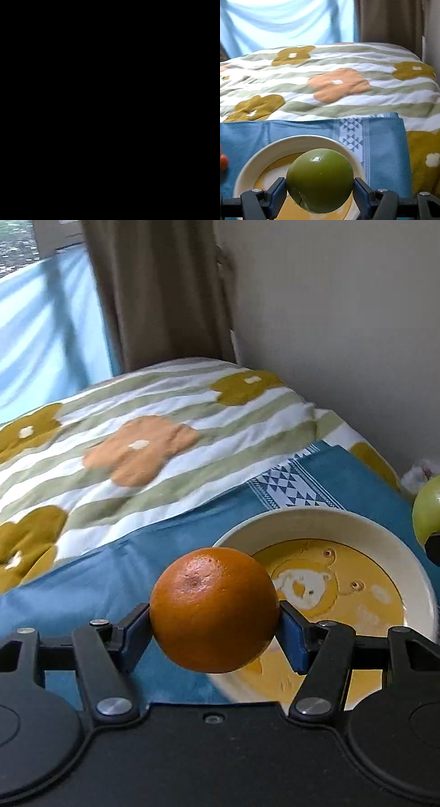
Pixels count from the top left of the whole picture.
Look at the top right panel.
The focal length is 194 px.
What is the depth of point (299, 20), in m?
1.37
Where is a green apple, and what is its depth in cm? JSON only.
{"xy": [320, 181], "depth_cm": 12.2}
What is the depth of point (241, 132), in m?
0.43
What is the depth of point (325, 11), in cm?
130.7
